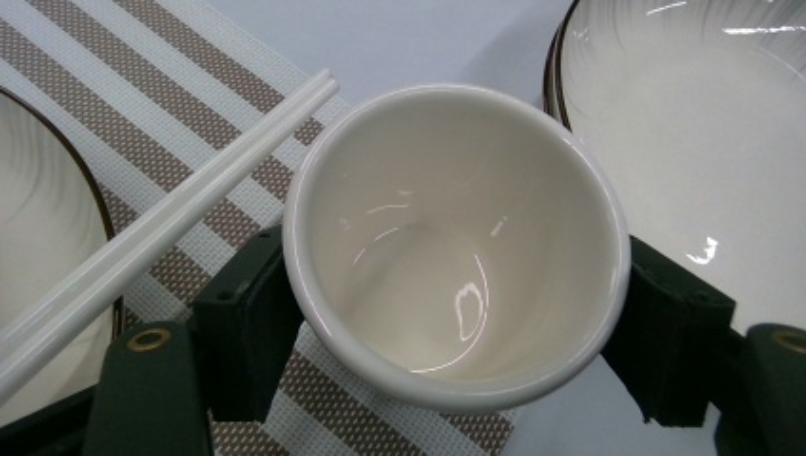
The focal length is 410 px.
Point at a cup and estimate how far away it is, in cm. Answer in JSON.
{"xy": [457, 236], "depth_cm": 11.5}
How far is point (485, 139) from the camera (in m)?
0.093
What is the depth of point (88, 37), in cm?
16.0
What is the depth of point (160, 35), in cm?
16.5
